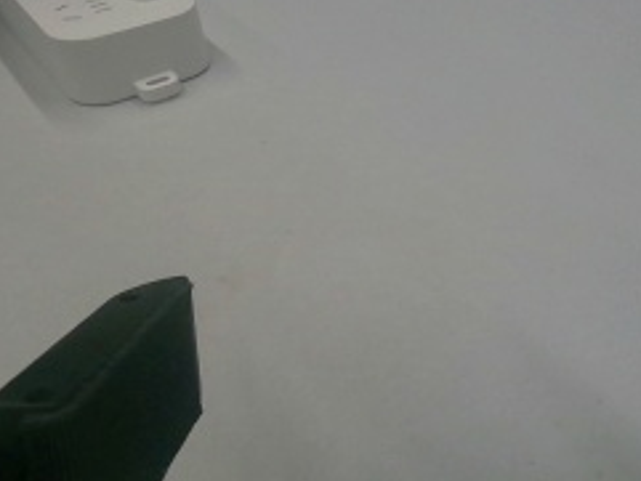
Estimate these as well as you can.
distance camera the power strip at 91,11 27.3 cm, roughly.
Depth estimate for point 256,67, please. It's 29.8 cm away.
